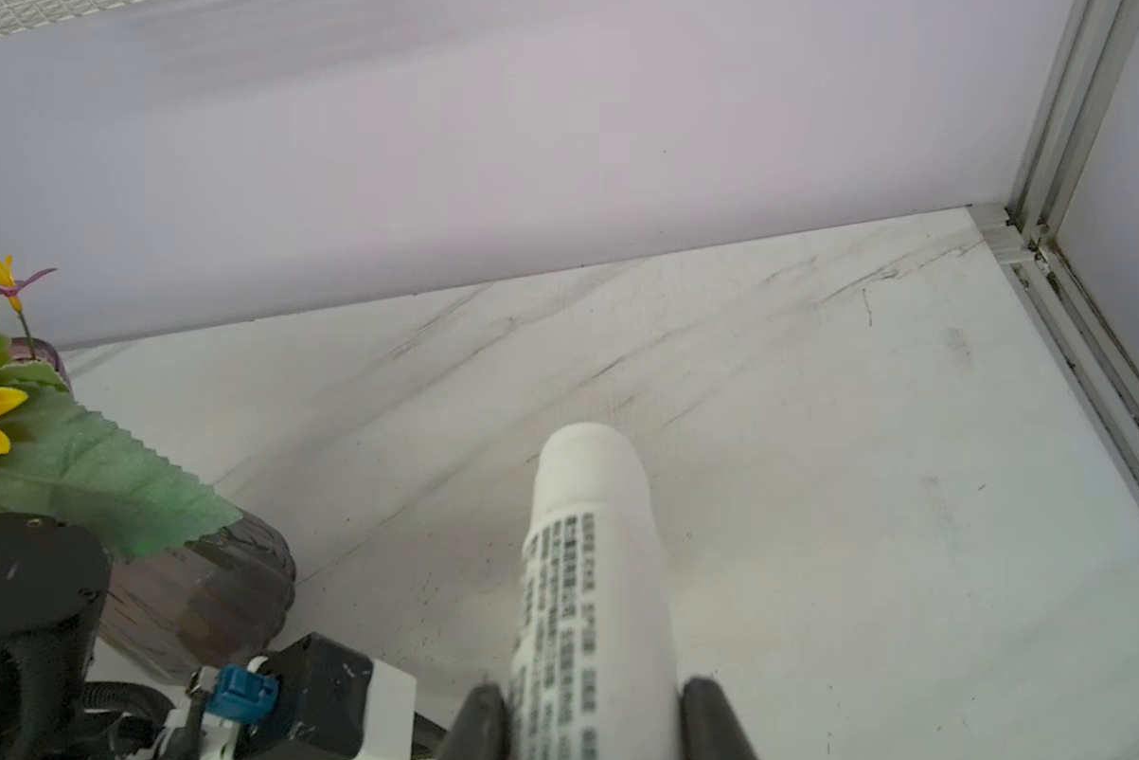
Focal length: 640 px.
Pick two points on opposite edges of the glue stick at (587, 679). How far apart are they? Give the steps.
Physical size ~ 2.2 cm
Opposite edges: (510, 679), (676, 679)
Apparent size = 676 - 510 = 166 px
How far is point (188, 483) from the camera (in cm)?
27.1
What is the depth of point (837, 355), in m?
0.476
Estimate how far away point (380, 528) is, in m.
0.463
